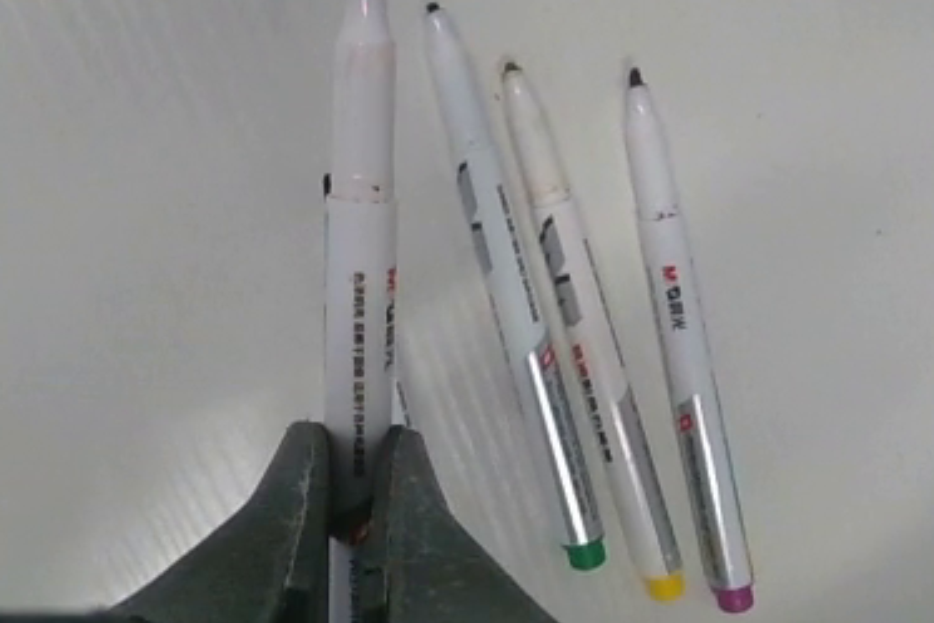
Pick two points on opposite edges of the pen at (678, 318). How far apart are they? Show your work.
Physical span ≈ 13.1 cm
Endpoints: (631, 72), (735, 612)
Span in the image = √((735 - 631)² + (612 - 72)²) = 550 px
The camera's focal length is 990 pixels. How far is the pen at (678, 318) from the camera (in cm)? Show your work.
Depth = focal length · physical span / span in the image = 990 · 13.1 / 550 = 23.6 cm
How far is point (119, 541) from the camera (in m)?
0.204
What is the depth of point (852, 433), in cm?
24.8
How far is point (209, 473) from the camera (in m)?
0.207
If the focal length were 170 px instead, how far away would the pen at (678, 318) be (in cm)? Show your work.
Depth = focal length · physical span / span in the image = 170 · 13.1 / 550 = 4.0 cm
